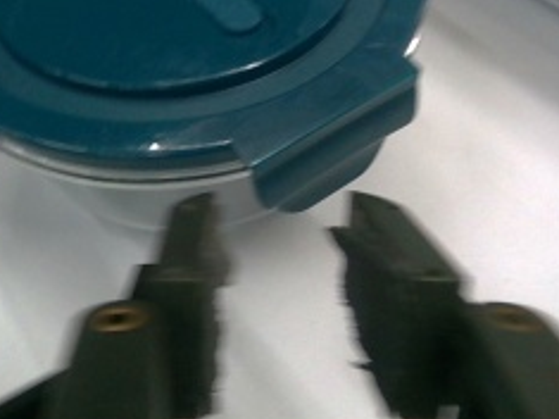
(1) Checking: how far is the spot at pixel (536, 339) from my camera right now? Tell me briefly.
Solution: Close to 6.8 centimetres.
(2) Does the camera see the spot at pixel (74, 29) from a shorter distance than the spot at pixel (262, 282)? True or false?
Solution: True
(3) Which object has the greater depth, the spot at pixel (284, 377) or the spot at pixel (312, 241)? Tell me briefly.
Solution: The spot at pixel (312, 241).
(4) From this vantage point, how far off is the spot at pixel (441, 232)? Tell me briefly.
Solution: Its depth is about 18.4 centimetres.
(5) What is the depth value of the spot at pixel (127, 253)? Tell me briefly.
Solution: Approximately 17.6 centimetres.
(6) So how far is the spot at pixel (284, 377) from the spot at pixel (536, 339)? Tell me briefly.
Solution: My estimate is 10.0 centimetres.
